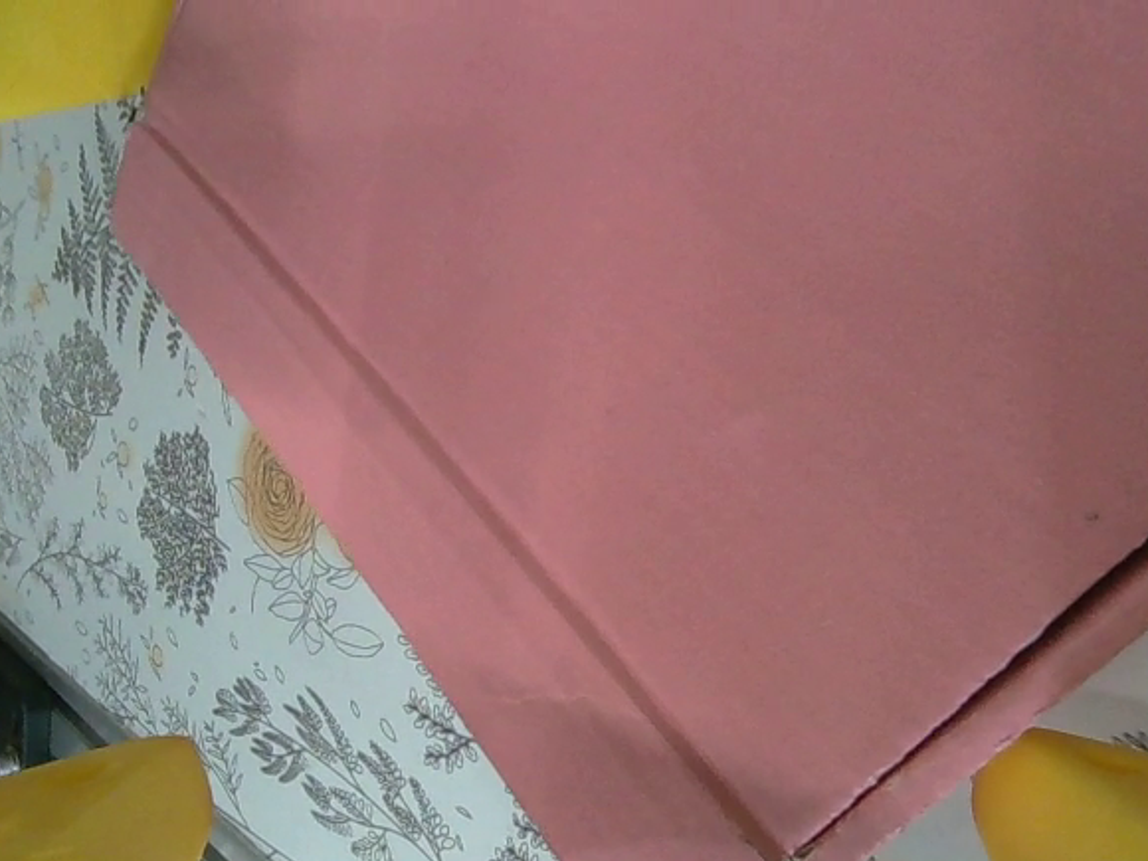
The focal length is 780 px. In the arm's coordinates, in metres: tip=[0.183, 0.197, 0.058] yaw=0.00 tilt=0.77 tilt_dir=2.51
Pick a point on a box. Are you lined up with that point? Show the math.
Box: pixel (735, 357)
Where the gripper would land if lowered vertically: (648, 739)
Offset right in the image ~ 0.013 m
Offset up in the image ~ 0.049 m
Image right, in the arm's axes = (cos(yaw), sin(yaw)) = (cos(0.00), sin(0.00)) = (1.000, 0.000)
Image up, in the arm's axes = (-sin(yaw), cos(yaw)) = (0.000, 1.000)
Move = offset right * image right + offset up * image up = 0.013 * (1.000, 0.000) + 0.049 * (0.000, 1.000) = (0.013, 0.049) m
New position = tip + move = (0.183, 0.197) + (0.013, 0.049) = (0.196, 0.246) m
Distance to move = sqrt(0.013**2 + 0.049**2) = 0.051 m
Lined up (within 0.02 m)? 0.051 >= 0.02, so no
